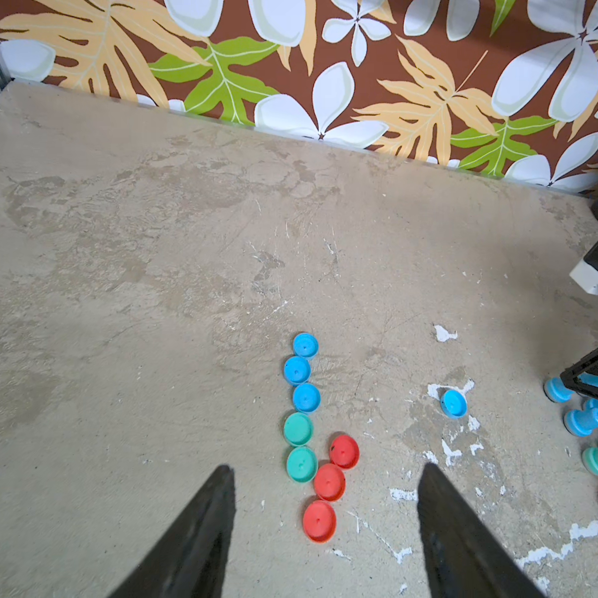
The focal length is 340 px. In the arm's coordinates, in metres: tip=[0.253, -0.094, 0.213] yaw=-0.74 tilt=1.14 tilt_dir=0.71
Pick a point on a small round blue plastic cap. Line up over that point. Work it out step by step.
Small round blue plastic cap: at (296, 366)
Spot straight below the gripper: (258, 535)
Gap right in the image: about 0.019 m
Gap up in the image: about 0.129 m
Image right, in the arm's axes = (cos(yaw), sin(yaw)) = (cos(-0.74), sin(-0.74)) = (0.738, -0.674)
Image up, in the arm's axes = (-sin(yaw), cos(yaw)) = (0.674, 0.738)
Move = gap right * image right + gap up * image up = 0.019 * (0.738, -0.674) + 0.129 * (0.674, 0.738) = (0.101, 0.082) m
New position = tip + move = (0.253, -0.094) + (0.101, 0.082) = (0.354, -0.012) m
Distance to move = sqrt(0.101^2 + 0.082^2) = 0.130 m
Lined up before the move (within 0.02 m)? 0.130 >= 0.02, so no
